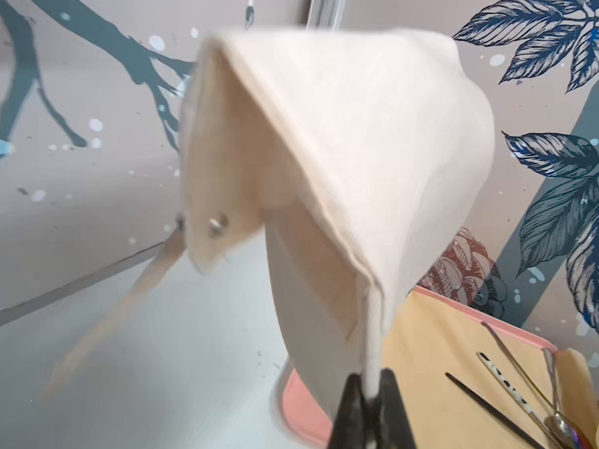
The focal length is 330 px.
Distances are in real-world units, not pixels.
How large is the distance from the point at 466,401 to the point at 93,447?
36.9 cm

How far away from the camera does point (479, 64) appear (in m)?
0.429

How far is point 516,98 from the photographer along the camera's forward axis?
414 millimetres

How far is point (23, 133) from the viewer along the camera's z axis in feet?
1.227

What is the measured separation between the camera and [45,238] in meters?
0.433

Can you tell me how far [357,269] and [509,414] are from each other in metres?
0.436

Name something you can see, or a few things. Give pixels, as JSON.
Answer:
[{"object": "small metal stud", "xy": [217, 223]}]

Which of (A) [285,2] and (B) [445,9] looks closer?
(B) [445,9]

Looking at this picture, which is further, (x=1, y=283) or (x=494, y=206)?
(x=494, y=206)

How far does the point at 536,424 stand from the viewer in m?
0.367

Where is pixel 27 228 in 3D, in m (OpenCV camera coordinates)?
(-0.281, 0.001, 0.416)

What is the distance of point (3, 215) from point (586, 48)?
0.689m

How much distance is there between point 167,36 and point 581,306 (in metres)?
0.688

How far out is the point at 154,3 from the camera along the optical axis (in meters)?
0.396

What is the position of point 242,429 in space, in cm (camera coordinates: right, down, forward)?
(-4.7, 17.5, 33.1)

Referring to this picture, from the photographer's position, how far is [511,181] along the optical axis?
0.453 meters

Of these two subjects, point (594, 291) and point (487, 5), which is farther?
point (594, 291)

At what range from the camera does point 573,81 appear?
366mm
